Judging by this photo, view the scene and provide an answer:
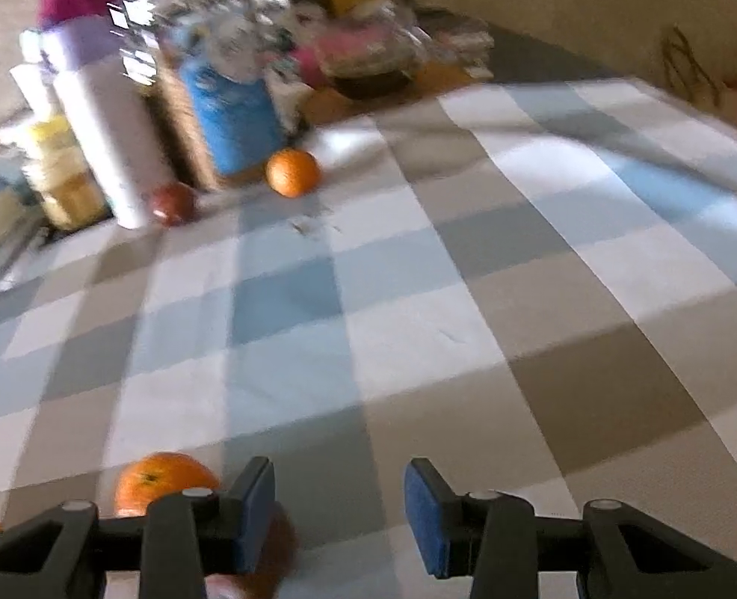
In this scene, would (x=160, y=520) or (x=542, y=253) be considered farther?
(x=542, y=253)

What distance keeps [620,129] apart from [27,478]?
1.541 feet

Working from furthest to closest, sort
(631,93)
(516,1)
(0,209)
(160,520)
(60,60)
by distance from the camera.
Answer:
(516,1) → (0,209) → (631,93) → (60,60) → (160,520)

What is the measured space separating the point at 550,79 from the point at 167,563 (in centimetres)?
57.5

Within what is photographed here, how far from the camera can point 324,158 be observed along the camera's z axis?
1.490 feet

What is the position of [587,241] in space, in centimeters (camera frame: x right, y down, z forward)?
(12.2, -3.3, 29.2)

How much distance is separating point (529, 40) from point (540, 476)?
2.197 feet

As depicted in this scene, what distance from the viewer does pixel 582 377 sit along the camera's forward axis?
21.8 cm

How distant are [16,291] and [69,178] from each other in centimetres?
12.2

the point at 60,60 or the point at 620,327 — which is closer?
the point at 620,327

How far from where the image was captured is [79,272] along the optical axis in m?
0.425

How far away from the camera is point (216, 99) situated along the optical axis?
0.418 metres

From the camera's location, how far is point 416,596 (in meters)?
0.161

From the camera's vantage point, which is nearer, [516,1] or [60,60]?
[60,60]

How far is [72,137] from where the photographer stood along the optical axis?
0.471 metres

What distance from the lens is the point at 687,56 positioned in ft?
5.123

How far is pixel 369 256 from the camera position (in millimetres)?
328

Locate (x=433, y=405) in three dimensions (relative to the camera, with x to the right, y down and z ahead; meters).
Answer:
(0.027, 0.043, 0.226)

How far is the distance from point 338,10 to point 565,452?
1402 mm

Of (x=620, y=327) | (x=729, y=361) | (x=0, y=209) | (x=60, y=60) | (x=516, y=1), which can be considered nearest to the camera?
(x=729, y=361)

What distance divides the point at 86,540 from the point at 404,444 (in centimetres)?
15.5

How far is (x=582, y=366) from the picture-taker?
0.223m

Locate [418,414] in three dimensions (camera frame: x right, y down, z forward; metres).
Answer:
(0.021, 0.047, 0.224)
